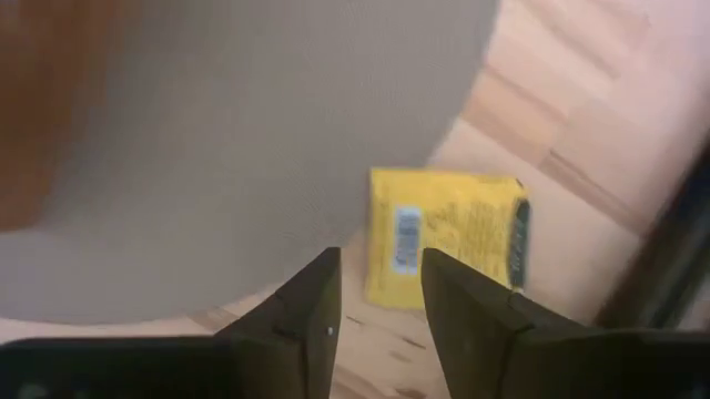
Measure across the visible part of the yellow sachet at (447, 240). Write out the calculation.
Physical size: about 7.7 cm
Edges: (369, 237), (526, 244)
Size in pixels = sqrt((526 - 369)^2 + (244 - 237)^2) = 157 px
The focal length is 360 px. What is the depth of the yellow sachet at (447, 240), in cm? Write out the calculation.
Distance = focal length * physical size / size in pixels = 360 * 7.7 / 157 = 17.7 cm
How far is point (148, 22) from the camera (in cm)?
16.2
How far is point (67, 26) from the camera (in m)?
0.152
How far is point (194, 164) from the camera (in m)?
0.166
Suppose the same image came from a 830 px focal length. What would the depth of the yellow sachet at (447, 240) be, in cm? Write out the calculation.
Distance = focal length * physical size / size in pixels = 830 * 7.7 / 157 = 40.7 cm
